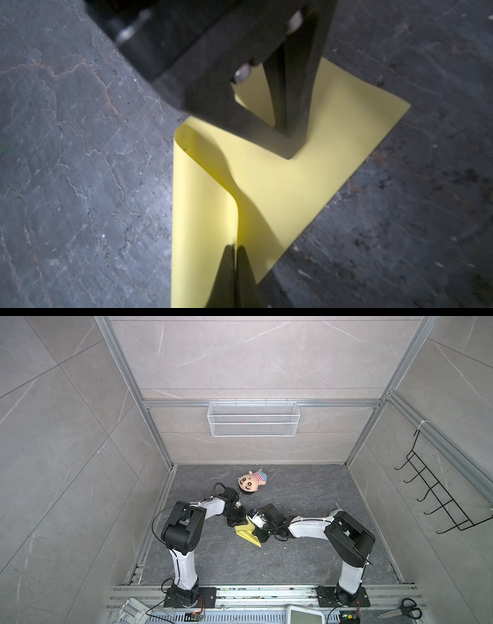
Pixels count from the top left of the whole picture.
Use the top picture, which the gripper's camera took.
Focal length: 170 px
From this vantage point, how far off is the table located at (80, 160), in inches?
5.8 in
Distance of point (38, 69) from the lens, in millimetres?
186 mm
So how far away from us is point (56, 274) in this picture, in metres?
0.132 m
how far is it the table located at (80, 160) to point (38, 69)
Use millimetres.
127 mm
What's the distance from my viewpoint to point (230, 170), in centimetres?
10.8 cm
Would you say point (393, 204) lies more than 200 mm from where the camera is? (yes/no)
No
